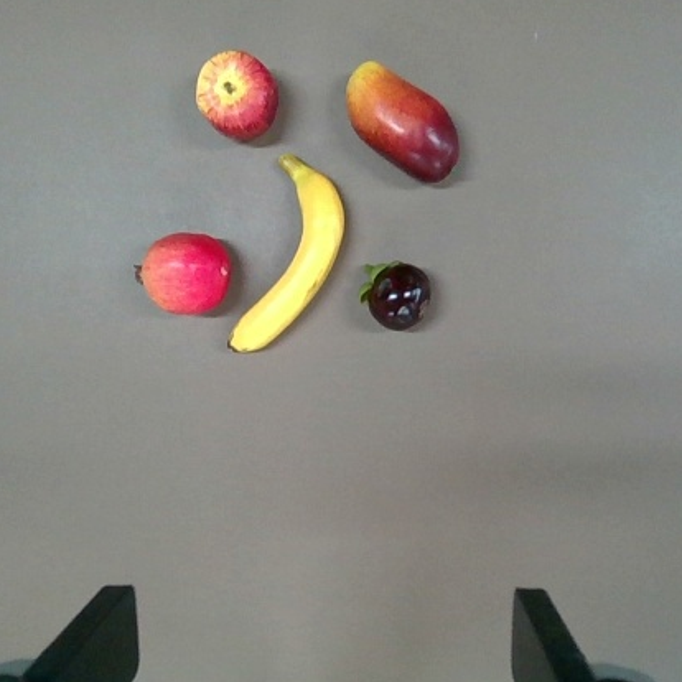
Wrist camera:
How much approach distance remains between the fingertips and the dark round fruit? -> Roughly 16.4 inches
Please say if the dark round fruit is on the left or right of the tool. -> Right
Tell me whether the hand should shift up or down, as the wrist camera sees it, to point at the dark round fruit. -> Up
